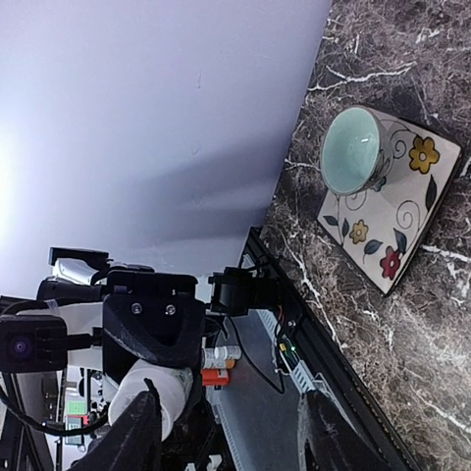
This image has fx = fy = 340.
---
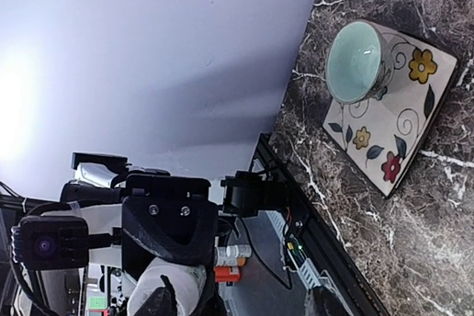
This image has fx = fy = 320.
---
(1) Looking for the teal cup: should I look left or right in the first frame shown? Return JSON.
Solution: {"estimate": "right"}
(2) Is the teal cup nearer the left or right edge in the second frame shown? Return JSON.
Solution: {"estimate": "right"}
